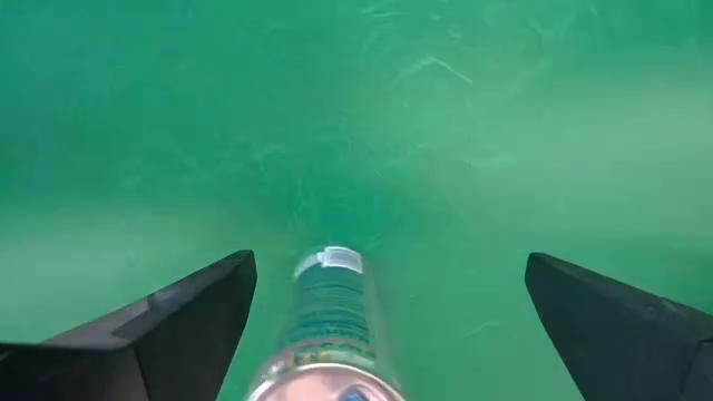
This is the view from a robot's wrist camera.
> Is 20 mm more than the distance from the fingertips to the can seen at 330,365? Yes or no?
No.
